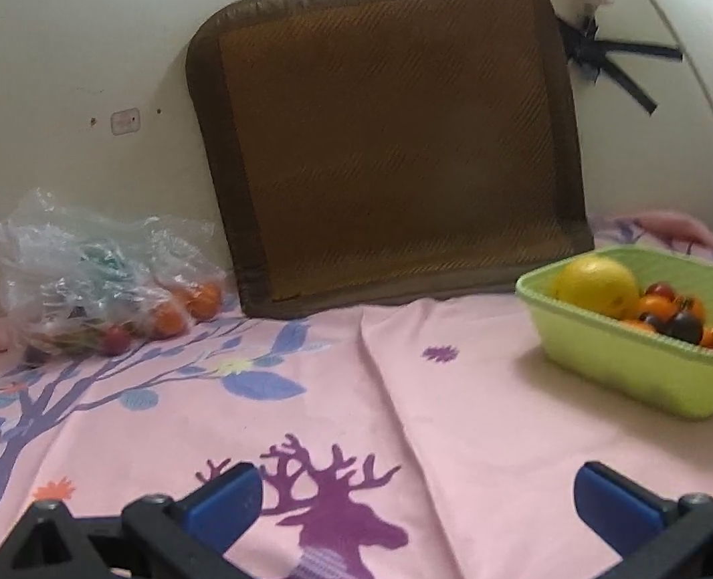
The pink sheet near (413, 399) has a depth from the camera of 0.293 m.
The spot at pixel (547, 317) lies at roughly 0.293 m from the camera.
The vector from the spot at pixel (204, 70) to the pink sheet near (413, 399) has a length of 0.372 m.
From the viewpoint of this photo, the spot at pixel (284, 559) is 0.187 m away.
